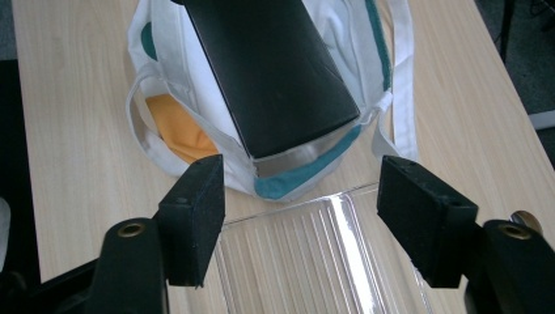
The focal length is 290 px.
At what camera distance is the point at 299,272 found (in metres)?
0.288

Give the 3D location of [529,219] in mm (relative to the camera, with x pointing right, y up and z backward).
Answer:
(318, -79, -356)

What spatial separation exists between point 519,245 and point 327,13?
301 mm

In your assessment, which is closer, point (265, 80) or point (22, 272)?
point (265, 80)

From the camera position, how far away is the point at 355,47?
0.279 meters

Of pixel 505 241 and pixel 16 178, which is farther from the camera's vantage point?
pixel 16 178

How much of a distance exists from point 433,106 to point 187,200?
383mm

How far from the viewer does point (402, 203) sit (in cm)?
8.6

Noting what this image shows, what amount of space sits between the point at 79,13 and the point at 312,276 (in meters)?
0.385

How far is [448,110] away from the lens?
371 millimetres

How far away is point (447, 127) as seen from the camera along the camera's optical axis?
1.194ft

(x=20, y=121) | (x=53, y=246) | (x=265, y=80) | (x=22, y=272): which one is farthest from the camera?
(x=20, y=121)

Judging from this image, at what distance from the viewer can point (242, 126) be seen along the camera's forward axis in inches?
4.24

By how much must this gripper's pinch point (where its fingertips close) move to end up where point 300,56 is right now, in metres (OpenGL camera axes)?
(0.001, 0.048, -0.005)

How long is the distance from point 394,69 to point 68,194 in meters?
0.398

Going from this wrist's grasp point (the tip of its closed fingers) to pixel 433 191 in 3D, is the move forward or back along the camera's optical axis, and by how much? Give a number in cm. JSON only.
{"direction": "back", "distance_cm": 3.9}

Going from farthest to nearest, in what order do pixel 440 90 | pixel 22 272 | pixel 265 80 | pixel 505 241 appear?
pixel 440 90 → pixel 22 272 → pixel 265 80 → pixel 505 241

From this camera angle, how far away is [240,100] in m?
0.111

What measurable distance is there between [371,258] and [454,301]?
105 millimetres

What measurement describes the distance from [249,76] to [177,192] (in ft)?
0.197

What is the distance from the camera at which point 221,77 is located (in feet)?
0.372

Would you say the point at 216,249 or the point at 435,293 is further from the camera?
the point at 435,293

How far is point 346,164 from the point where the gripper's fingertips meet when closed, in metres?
0.226

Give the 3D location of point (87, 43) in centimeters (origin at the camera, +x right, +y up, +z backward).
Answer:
(-21.0, 12.5, -31.1)

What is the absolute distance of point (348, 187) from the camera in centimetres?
32.0

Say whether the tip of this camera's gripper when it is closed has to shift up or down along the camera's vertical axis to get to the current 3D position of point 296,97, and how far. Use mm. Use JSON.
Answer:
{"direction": "up", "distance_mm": 30}

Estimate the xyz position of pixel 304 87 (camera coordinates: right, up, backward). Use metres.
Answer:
(0.011, 0.028, -0.113)
